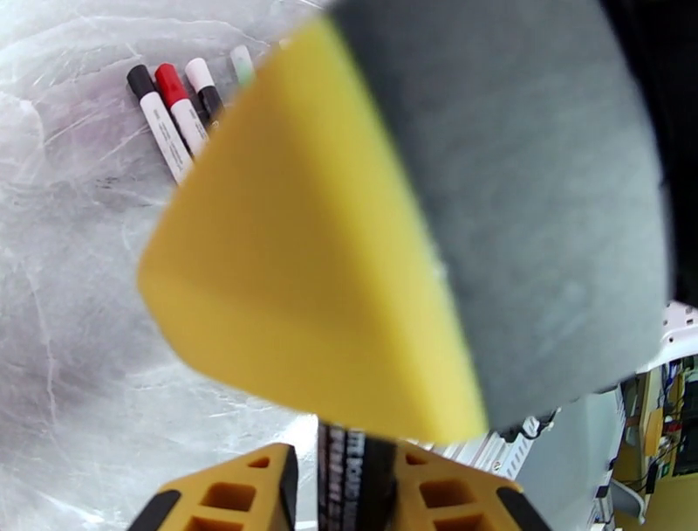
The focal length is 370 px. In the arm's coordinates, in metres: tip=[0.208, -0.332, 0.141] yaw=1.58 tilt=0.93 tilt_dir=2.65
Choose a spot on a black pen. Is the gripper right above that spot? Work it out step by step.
Black pen: pixel (354, 472)
Going straight down, the gripper lands at: (221, 413)
Offset right in the image ≈ -0.019 m, ignoring height (the point only appears right of the landing spot because of the viewpoint)
Offset up in the image ≈ 0.004 m
Image right, in the arm's axes = (cos(yaw), sin(yaw)) = (cos(1.58), sin(1.58)) = (-0.009, 1.000)
Image up, in the arm's axes = (-sin(yaw), cos(yaw)) = (-1.000, -0.009)
Move = offset right × image right + offset up × image up = -0.019 × (-0.009, 1.000) + 0.004 × (-1.000, -0.009) = (-0.004, -0.019) m
Target = tip + move = (0.208, -0.332) + (-0.004, -0.019) = (0.204, -0.351) m
Length of the move = √((-0.004)² + (-0.019)²) = 0.019 m
Lined up (within 0.02 m)? 0.019 < 0.02, so yes
